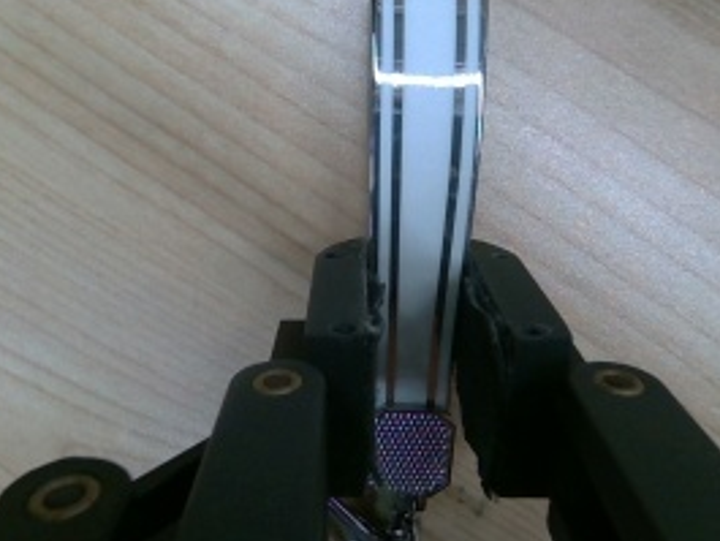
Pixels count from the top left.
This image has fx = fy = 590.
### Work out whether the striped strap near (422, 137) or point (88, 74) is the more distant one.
Point (88, 74).

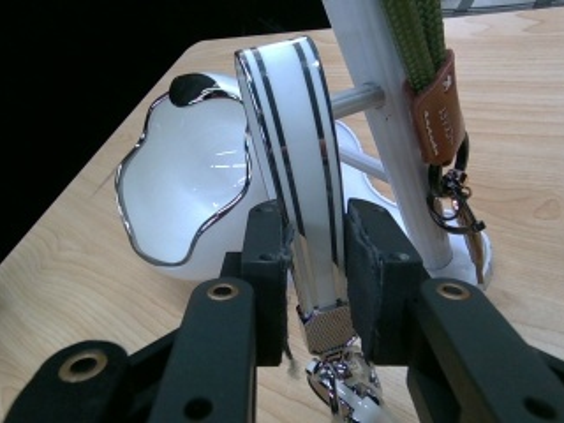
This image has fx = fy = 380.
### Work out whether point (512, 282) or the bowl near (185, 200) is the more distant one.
The bowl near (185, 200).

